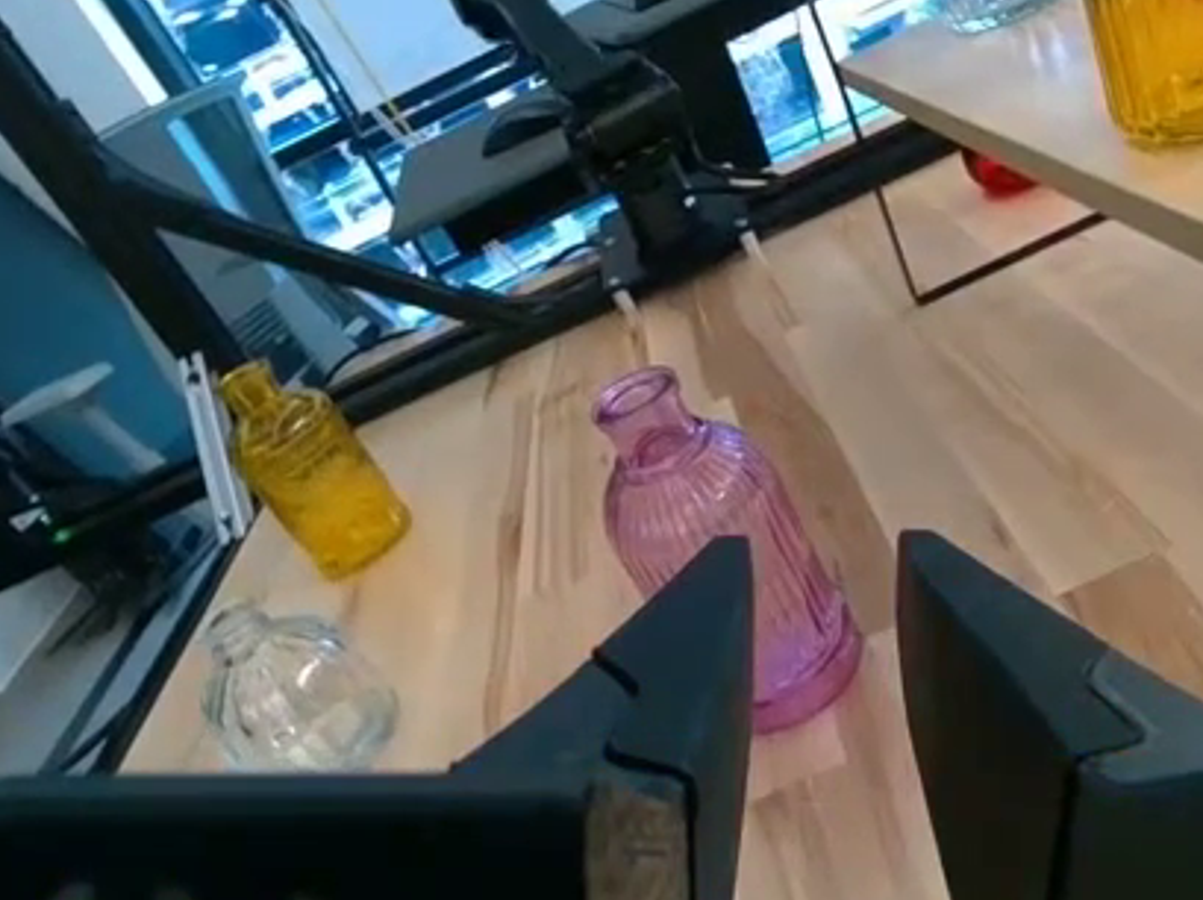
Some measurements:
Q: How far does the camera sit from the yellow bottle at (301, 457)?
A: about 538 mm
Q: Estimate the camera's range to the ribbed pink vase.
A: about 294 mm
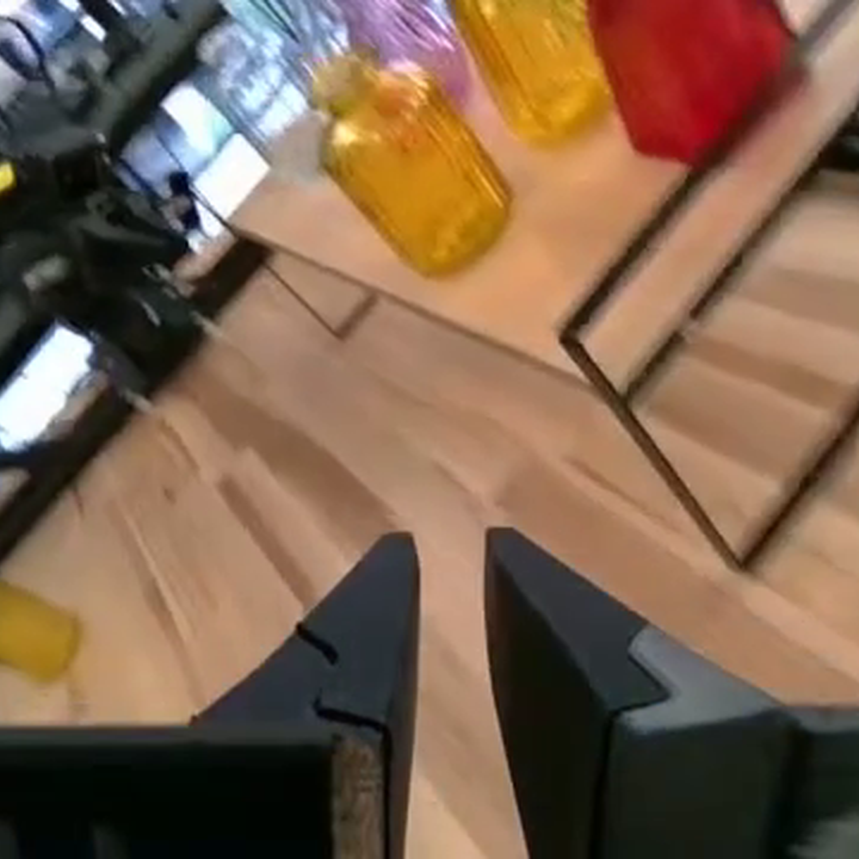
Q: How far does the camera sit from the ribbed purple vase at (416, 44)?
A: about 422 mm
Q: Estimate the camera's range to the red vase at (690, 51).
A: about 271 mm
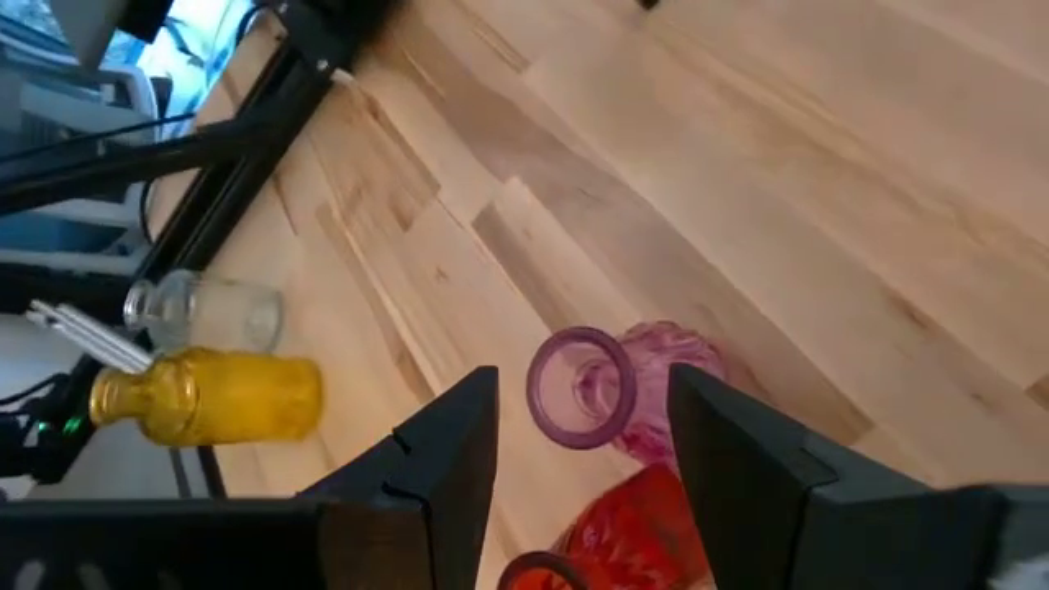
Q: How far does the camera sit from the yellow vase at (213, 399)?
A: about 335 mm
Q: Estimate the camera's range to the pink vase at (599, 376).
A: about 168 mm
